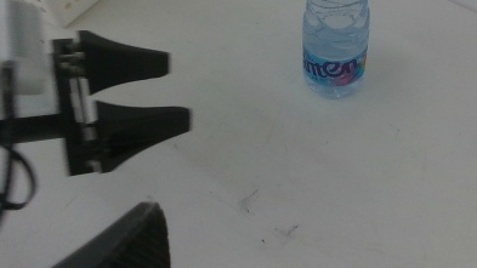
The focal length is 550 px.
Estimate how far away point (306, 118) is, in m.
0.552
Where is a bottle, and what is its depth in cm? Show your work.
Location: (336, 24)
Opposite edges: (302, 18), (369, 18)
Apparent span = 369 - 302 = 67 px
True span ≈ 6.1 cm
Distance = focal length · true span / apparent span = 550 · 6.1 / 67 = 50.1 cm
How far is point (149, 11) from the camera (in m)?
0.652
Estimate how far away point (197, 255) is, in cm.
45.4
